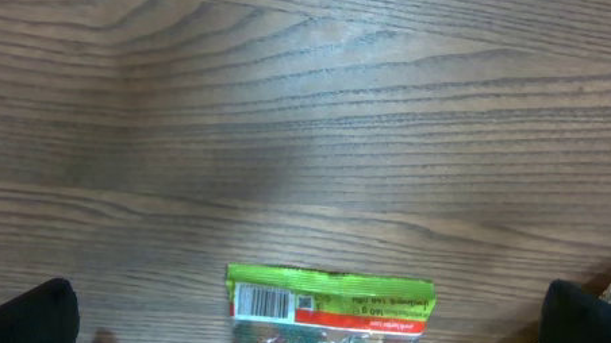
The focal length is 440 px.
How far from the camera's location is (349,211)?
295 millimetres

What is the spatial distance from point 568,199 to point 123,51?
0.32 metres

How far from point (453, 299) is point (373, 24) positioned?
0.20 metres

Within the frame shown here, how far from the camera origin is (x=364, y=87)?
279 mm

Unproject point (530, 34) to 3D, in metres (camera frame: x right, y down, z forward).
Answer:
(0.149, -0.091, 0.286)

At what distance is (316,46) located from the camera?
269 mm

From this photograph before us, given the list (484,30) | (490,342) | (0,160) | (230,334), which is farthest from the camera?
(490,342)

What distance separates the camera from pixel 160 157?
0.27 meters

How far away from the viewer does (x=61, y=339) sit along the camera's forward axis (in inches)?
3.56

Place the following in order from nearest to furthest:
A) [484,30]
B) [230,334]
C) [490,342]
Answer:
[484,30], [230,334], [490,342]

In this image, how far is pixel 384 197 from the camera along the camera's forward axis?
29.7 cm

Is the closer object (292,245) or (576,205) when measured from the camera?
(292,245)

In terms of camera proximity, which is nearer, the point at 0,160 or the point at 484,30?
the point at 0,160

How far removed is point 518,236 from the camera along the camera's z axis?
12.46 inches

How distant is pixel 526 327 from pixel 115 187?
0.797ft

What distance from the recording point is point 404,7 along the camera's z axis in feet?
0.89

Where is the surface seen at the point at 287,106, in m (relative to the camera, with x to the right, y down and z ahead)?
(-0.012, -0.041, 0.275)

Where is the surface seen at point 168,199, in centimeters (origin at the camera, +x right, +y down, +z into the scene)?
(-8.7, 1.7, 27.8)

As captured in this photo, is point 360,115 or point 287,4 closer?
point 287,4

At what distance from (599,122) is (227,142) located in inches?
10.14

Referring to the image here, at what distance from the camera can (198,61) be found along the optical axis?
0.860 ft

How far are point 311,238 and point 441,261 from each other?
0.311 feet

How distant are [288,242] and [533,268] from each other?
18.1 cm
